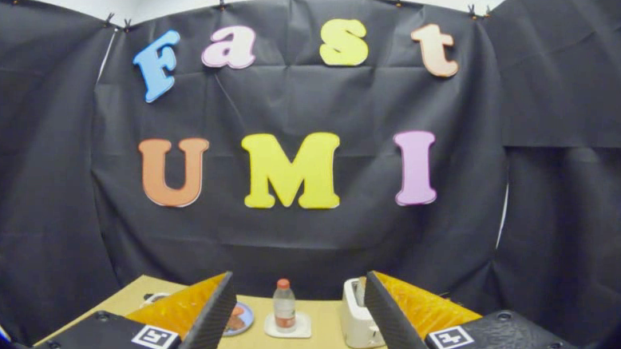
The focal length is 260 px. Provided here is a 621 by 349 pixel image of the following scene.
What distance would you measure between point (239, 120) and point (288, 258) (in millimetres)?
625

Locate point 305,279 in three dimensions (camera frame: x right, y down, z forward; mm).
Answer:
(-18, 473, 929)

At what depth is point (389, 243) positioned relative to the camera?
92.1cm

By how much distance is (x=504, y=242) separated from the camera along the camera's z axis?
82.1 centimetres

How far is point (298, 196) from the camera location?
0.940 metres

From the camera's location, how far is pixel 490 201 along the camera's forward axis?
34.44 inches

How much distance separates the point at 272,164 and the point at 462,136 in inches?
30.46

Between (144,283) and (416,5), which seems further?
(416,5)

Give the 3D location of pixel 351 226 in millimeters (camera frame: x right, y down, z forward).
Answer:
(151, 218, 919)

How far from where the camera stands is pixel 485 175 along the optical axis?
880 millimetres

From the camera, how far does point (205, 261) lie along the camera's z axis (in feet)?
3.059

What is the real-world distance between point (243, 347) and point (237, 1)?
1593 mm

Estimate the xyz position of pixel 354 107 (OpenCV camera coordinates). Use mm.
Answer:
(168, -288, 928)

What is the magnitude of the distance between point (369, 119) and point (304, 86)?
0.282m

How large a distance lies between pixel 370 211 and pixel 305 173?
28.7cm

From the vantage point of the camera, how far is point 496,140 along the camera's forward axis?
86.4 centimetres

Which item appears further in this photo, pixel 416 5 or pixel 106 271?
pixel 416 5

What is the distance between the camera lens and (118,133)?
0.905 meters

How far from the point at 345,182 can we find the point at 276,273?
48.5 centimetres

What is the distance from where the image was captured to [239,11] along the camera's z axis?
92.9cm
